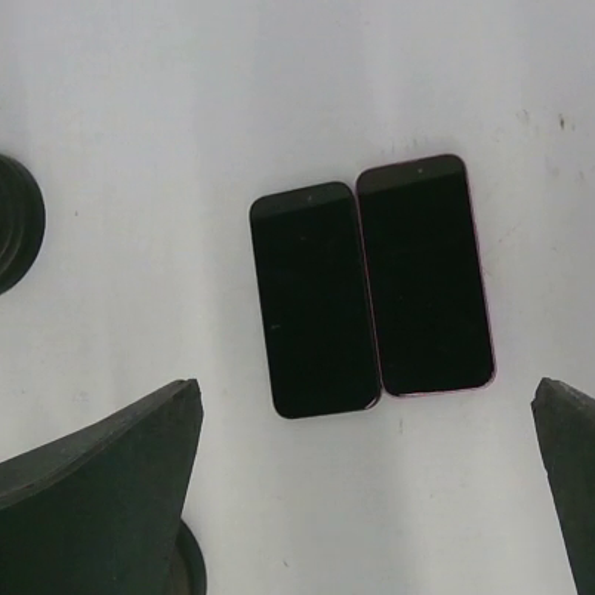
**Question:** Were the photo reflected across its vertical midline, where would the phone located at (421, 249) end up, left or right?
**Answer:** Left.

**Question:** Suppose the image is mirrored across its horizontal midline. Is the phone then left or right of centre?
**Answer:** Right.

